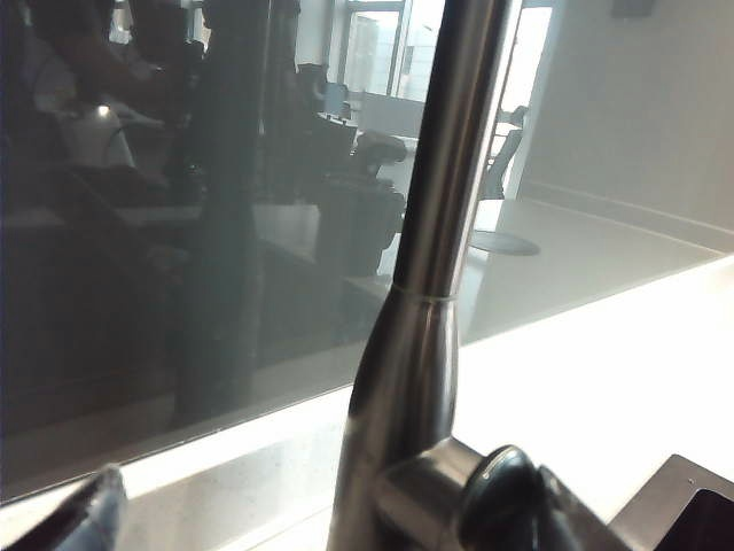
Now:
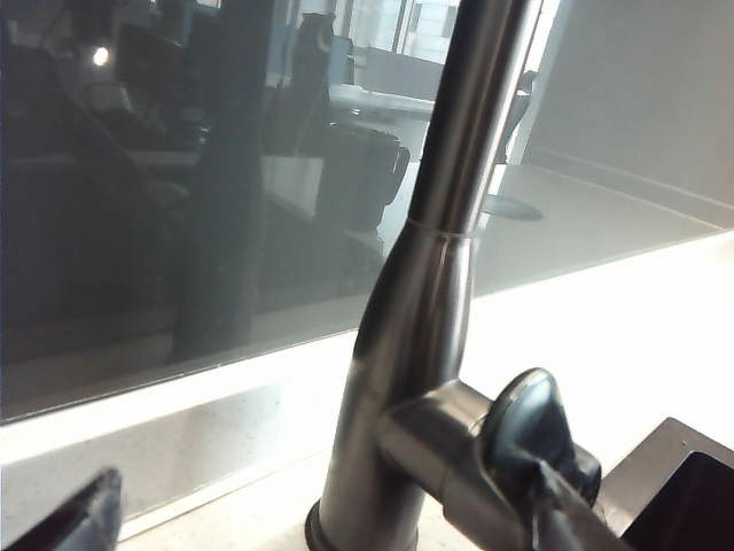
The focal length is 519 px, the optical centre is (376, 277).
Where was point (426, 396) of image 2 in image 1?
[420, 456]
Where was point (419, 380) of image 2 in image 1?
[412, 441]
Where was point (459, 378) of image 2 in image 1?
[452, 435]
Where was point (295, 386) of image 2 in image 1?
[294, 445]
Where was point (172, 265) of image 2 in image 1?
[171, 335]
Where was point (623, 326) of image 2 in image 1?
[624, 360]
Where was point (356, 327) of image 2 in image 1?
[354, 381]
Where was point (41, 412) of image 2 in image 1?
[47, 488]
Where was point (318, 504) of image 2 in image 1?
out of view
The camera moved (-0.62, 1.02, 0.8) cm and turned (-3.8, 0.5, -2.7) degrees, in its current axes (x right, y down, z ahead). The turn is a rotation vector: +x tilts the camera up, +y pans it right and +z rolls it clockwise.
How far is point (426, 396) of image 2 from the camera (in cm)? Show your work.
Match in image 1: (420, 456)
Lens distortion: small
With the camera's turn undone = (420, 456) rotated by (3.8, -0.5, 2.7) degrees = (407, 420)
Shift in y = 420 - 396 = 24 px
Pixels from centre = 420 - 277 = 143 px
Depth = (focal length · move down - pixels from centre · move ahead) / shift = (519 · 1.02 - 143 · 0.8) / 24 = (529.38 - 114.4) / 24 = 414.98 / 24 = 17.3 cm
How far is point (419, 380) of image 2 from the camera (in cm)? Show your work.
Match in image 1: (412, 441)
Lens distortion: small
With the camera's turn undone = (412, 441) rotated by (3.8, -0.5, 2.7) degrees = (400, 405)
Shift in y = 405 - 380 = 25 px
Pixels from centre = 405 - 277 = 128 px
Depth = (focal length · move down - pixels from centre · move ahead) / shift = (519 · 1.02 - 128 · 0.8) / 25 = (529.38 - 102.4) / 25 = 426.98 / 25 = 17.1 cm
